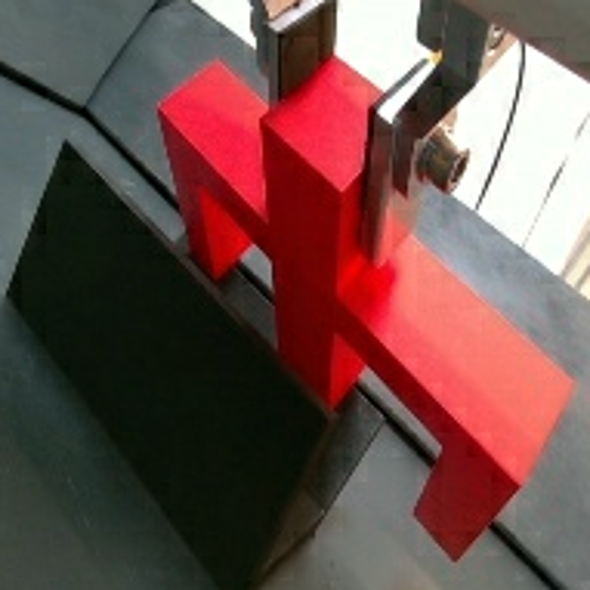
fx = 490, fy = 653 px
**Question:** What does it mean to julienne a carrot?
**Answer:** It means to cut the carrot into thin, matchstick-like strips.

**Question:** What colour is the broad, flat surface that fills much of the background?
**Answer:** Gray

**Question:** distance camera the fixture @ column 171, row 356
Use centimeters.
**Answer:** 14.6

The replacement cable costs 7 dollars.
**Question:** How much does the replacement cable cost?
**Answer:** The replacement cable costs 7 dollars.

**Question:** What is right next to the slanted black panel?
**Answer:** A bright red, angular object with arms that bend down is next to the black panel.

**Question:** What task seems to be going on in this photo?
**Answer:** A gripper seems to be holding and positioning a block-like part.

